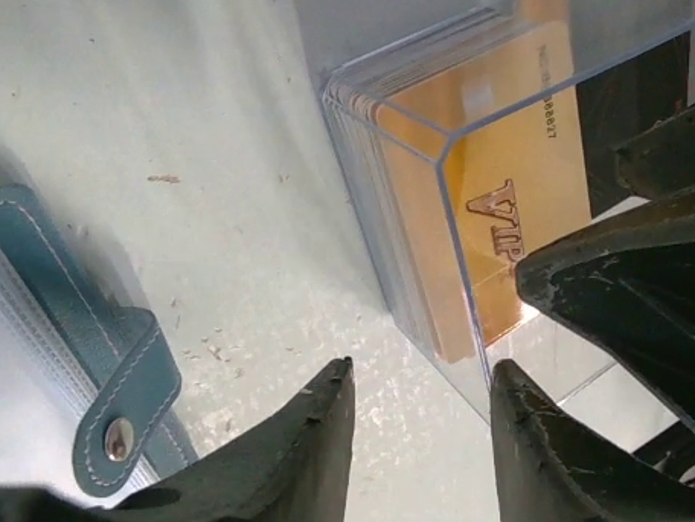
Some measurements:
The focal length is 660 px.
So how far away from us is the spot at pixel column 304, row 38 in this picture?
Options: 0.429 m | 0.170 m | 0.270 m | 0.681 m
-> 0.170 m
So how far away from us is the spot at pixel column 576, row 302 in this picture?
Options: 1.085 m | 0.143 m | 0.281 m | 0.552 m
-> 0.143 m
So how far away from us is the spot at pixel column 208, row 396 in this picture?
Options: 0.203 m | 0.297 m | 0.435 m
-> 0.203 m
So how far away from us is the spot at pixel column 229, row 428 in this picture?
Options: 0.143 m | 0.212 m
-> 0.212 m
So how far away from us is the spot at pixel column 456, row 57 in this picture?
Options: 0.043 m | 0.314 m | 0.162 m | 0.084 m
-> 0.162 m
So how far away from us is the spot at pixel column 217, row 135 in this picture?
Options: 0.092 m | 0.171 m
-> 0.171 m
